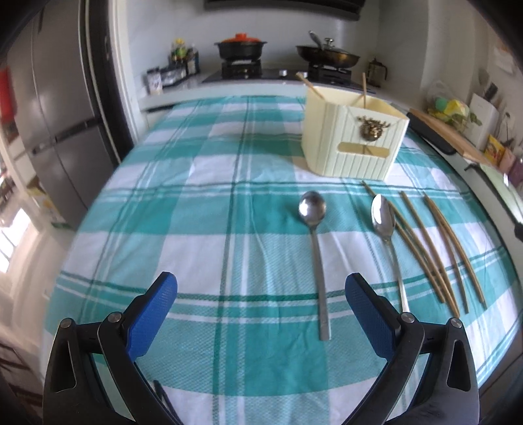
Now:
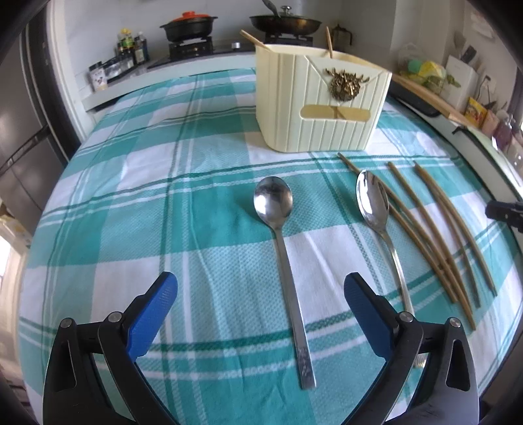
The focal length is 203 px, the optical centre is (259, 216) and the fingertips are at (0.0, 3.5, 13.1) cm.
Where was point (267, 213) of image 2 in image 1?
[307, 215]
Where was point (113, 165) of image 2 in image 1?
[180, 164]
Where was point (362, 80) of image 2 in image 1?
[384, 126]
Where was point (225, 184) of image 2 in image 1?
[277, 193]
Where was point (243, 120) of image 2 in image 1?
[290, 145]
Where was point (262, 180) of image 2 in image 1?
[306, 193]
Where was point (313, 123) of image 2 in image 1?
[345, 156]
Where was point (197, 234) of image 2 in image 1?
[256, 223]
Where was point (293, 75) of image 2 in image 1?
[334, 120]
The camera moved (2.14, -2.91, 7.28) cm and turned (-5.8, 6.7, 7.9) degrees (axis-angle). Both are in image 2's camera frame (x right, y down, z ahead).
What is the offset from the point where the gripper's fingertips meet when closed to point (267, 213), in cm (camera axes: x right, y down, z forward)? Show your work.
Same point in image 1: (307, 215)
Lens distortion: small
With the camera's turn undone = (307, 215) rotated by (5.8, -6.7, -7.9) degrees = (281, 190)
Disparity in y = 190 - 213 = -23 px
Pixels from centre = 190 - 216 = -26 px
Depth = (focal length * move down - pixels from centre * move ahead) / disparity = (203 * (-2.91) - (-26) * 7.28) / (-23) = (-590.73 - (-189.28)) / (-23) = -401.45 / (-23) = 17.5 cm
Right of the camera = (x - centre x) * depth / focal length = (267 - 259) * 17.5 / 203 = 0.7 cm
Down from the camera = (y - centre y) * depth / focal length = (213 - 216) * 17.5 / 203 = -0.3 cm
Offset = (right, down, depth) - fingertips = (0.7, -0.3, 17.5) - (0.0, 3.5, 13.1) = (0.7, -3.8, 4.4) cm
Would the fingertips close on that exact spot? no
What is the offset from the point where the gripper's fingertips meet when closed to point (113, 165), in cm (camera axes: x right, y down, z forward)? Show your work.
Same point in image 1: (180, 164)
Lens distortion: too large to triangulate
Estimated depth ~ 23.8 cm
Right of the camera ~ -21.9 cm
Down from the camera ~ -7.6 cm
Offset = (right, down, depth) - fingertips = (-21.9, -7.6, 23.8) - (0.0, 3.5, 13.1) = (-21.9, -11.1, 10.7) cm
Would the fingertips close on that exact spot? no
